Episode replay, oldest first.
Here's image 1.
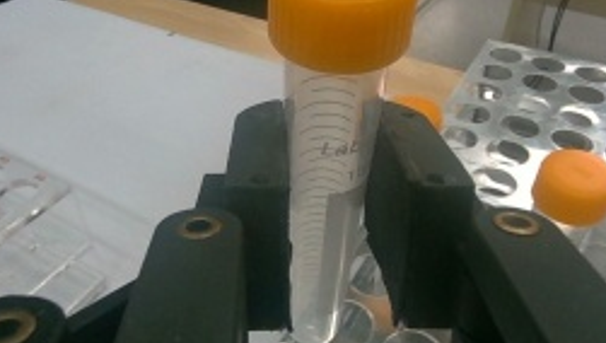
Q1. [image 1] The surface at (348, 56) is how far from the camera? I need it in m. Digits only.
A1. 0.063

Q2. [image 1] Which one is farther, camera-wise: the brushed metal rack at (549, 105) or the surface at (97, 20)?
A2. surface at (97, 20)

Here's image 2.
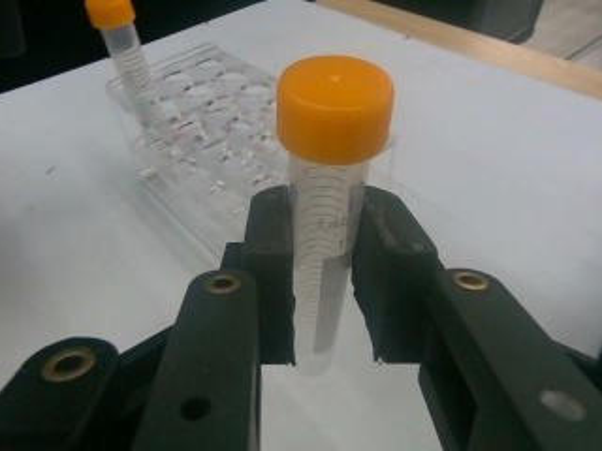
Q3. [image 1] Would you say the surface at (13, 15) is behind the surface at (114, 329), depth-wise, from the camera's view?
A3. Yes

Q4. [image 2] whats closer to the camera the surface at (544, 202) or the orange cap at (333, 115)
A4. orange cap at (333, 115)

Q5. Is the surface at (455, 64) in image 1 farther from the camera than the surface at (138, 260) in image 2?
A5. Yes

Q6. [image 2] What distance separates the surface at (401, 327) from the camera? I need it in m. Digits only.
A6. 0.081

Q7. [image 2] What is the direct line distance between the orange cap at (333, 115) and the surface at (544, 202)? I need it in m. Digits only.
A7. 0.250

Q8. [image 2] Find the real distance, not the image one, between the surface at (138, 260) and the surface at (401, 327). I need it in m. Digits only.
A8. 0.194

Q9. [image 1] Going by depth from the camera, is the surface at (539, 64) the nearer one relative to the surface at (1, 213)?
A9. No

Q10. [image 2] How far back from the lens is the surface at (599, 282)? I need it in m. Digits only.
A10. 0.217

